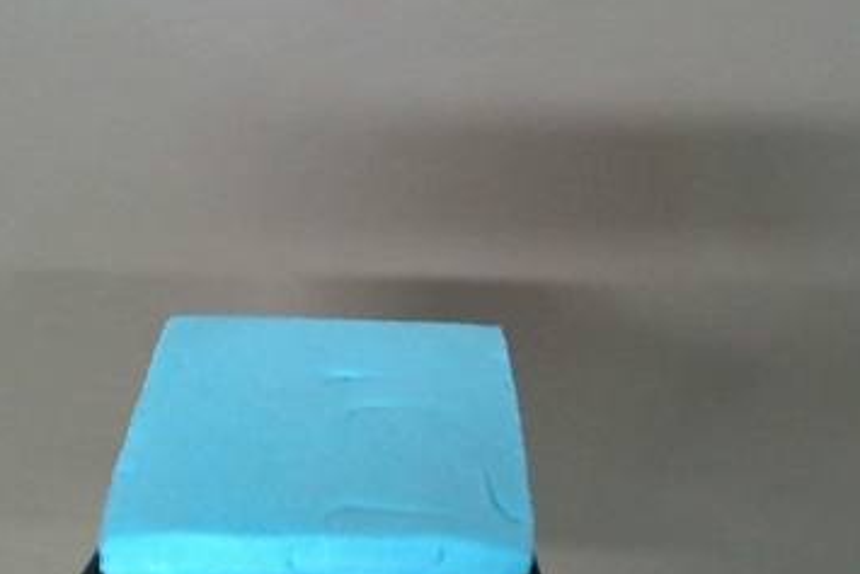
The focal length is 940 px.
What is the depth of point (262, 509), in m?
0.125
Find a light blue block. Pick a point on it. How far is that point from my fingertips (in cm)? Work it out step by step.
Where the fingertips would meet: at (326, 558), depth ≈ 16.4 cm
Light blue block: at (316, 546), depth ≈ 12.1 cm
Forward = object depth - fingertip depth = 12.1 - 16.4 = -4.3 cm
Right of the fingertips ≈ 0.1 cm
Down from the fingertips ≈ -1.7 cm
Straight-line distance = sqrt(forward^2 + right^2 + down^2) = sqrt((-4.3)^2 + 0.1^2 + (-1.7)^2) = 4.6 cm
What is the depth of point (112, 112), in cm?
25.7
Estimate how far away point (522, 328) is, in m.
0.262
